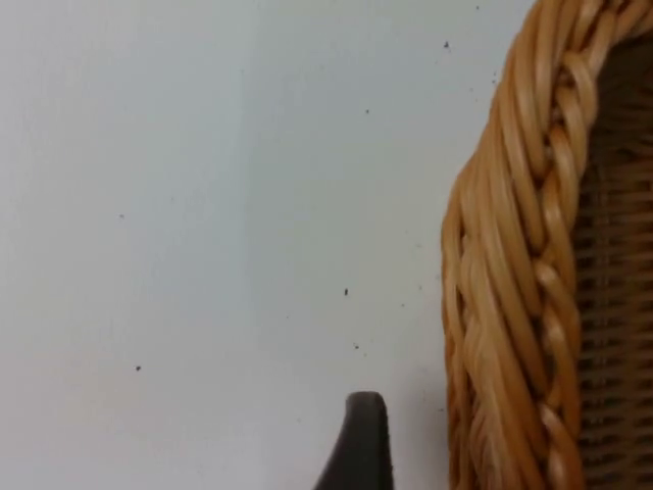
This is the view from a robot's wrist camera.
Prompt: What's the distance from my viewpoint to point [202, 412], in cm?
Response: 15 centimetres from the camera.

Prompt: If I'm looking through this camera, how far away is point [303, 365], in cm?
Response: Roughly 15 centimetres from the viewpoint.

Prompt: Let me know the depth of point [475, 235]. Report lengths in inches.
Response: 5 inches or so.

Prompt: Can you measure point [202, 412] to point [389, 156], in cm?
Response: I'd say 8 centimetres.

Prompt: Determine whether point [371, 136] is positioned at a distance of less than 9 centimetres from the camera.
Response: no

